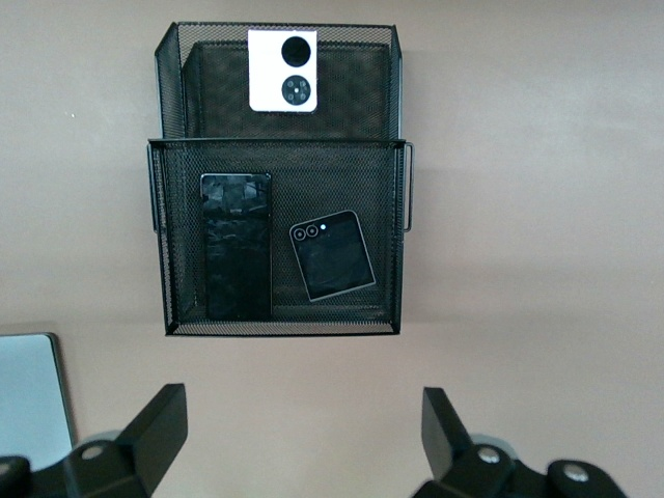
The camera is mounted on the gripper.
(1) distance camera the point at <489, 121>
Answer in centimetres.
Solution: About 53.3 cm from the camera.
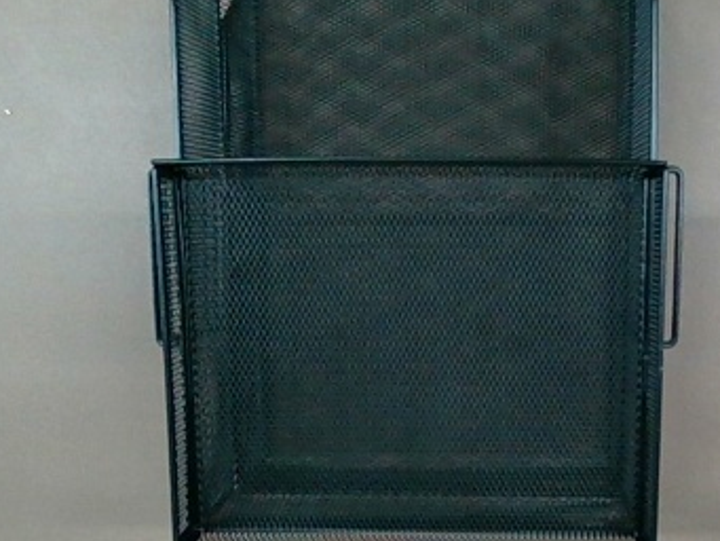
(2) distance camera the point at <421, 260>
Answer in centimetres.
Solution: About 54.5 cm from the camera.
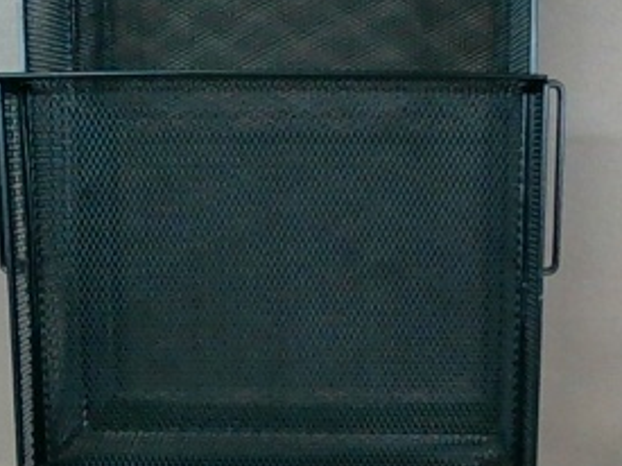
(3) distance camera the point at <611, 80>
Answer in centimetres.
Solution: About 53.1 cm from the camera.
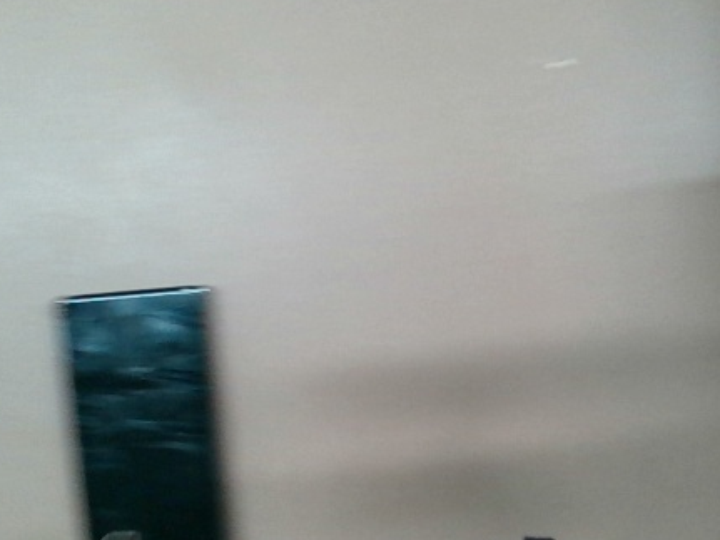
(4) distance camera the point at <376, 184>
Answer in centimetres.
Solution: About 33.4 cm from the camera.
